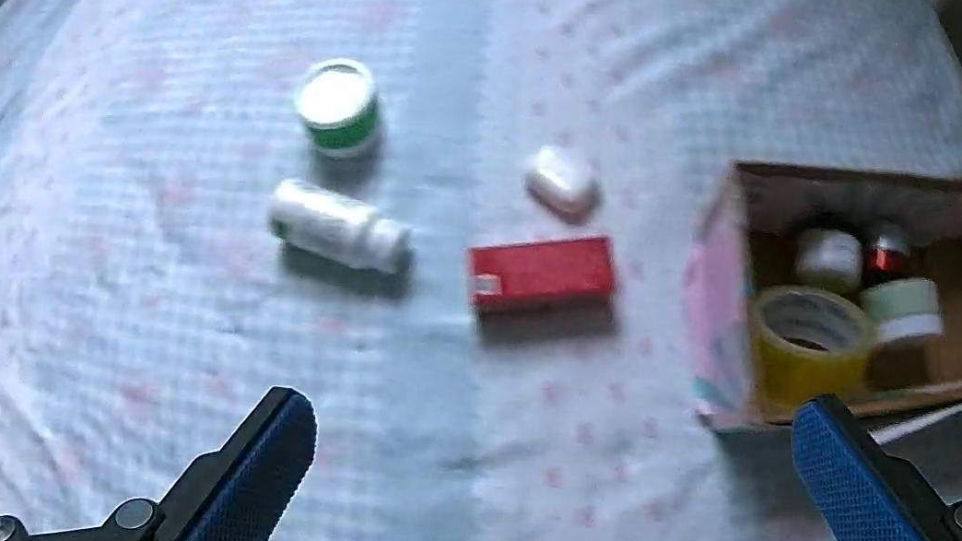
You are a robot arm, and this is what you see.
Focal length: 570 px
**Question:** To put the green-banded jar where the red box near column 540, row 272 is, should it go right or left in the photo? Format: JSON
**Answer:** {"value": "right"}

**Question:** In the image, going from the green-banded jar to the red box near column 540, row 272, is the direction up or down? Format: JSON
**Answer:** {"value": "down"}

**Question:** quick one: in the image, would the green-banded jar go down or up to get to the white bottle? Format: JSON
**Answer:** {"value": "down"}

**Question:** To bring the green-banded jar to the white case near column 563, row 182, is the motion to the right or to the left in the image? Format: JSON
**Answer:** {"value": "right"}

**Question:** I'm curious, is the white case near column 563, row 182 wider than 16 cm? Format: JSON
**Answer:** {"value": false}

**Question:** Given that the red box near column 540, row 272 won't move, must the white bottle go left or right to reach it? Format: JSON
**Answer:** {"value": "right"}

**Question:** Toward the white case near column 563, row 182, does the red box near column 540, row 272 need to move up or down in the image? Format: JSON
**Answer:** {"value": "up"}

